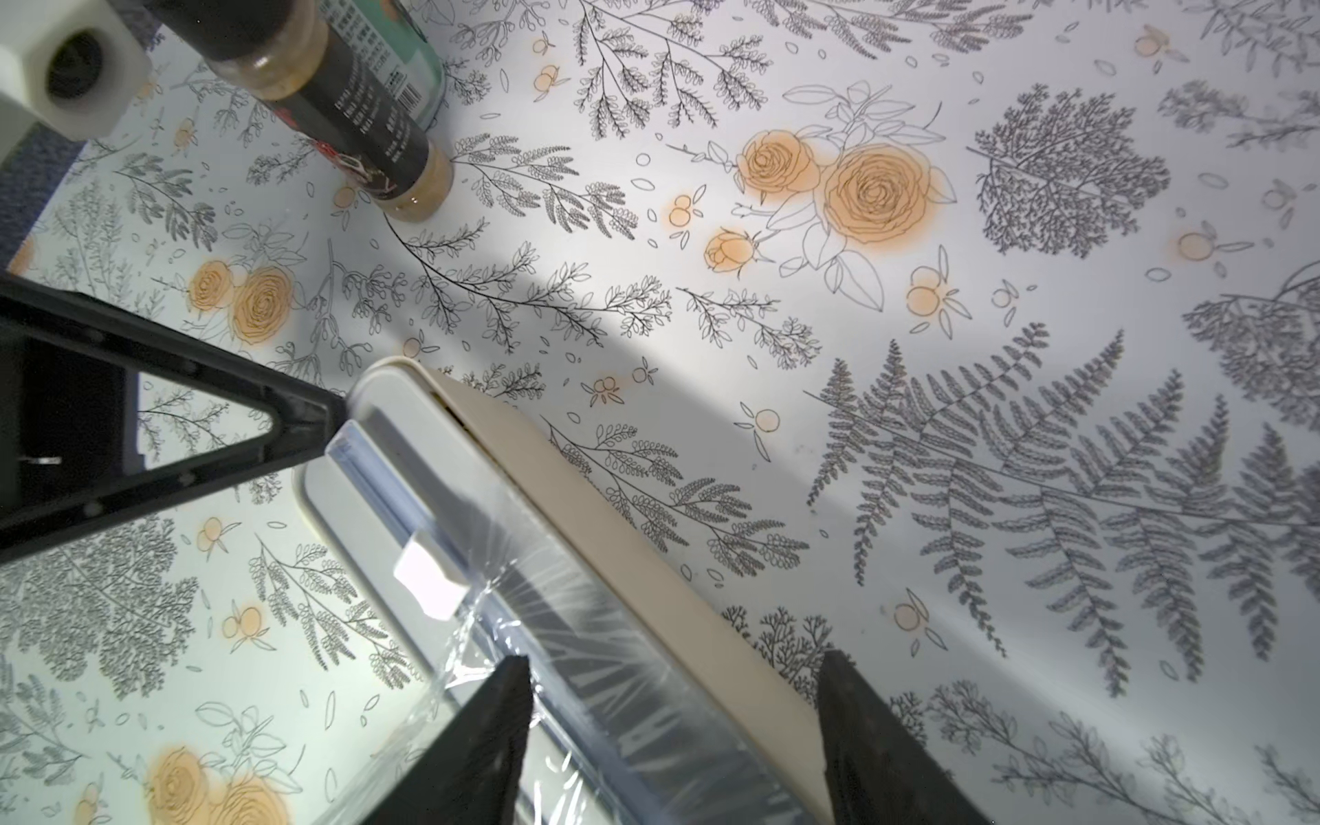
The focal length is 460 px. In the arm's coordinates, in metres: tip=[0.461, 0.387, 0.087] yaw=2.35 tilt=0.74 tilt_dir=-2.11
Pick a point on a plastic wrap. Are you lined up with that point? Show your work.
Plastic wrap: at (570, 644)
Spot straight below the gripper: (671, 675)
Offset right in the image ≈ -0.023 m
Offset up in the image ≈ 0.004 m
Image right, in the arm's axes = (cos(yaw), sin(yaw)) = (cos(2.35), sin(2.35)) = (-0.703, 0.711)
Image up, in the arm's axes = (-sin(yaw), cos(yaw)) = (-0.711, -0.703)
Move = offset right × image right + offset up × image up = -0.023 × (-0.703, 0.711) + 0.004 × (-0.711, -0.703) = (0.013, -0.019) m
Goal = tip + move = (0.461, 0.387) + (0.013, -0.019) = (0.474, 0.368) m
Distance to move = √(0.013² + (-0.019)²) = 0.023 m
Lined up (within 0.02 m)? 0.023 ≥ 0.02, so no
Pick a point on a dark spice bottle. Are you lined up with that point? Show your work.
Dark spice bottle: at (344, 92)
Spot straight below the gripper: (671, 675)
Offset right in the image ≈ -0.124 m
Offset up in the image ≈ 0.172 m
Image right, in the arm's axes = (cos(yaw), sin(yaw)) = (cos(2.35), sin(2.35)) = (-0.703, 0.711)
Image up, in the arm's axes = (-sin(yaw), cos(yaw)) = (-0.711, -0.703)
Move = offset right × image right + offset up × image up = -0.124 × (-0.703, 0.711) + 0.172 × (-0.711, -0.703) = (-0.035, -0.209) m
Goal = tip + move = (0.461, 0.387) + (-0.035, -0.209) = (0.426, 0.178) m
Distance to move = √((-0.035)² + (-0.209)²) = 0.212 m
Lined up (within 0.02 m)? 0.212 ≥ 0.02, so no
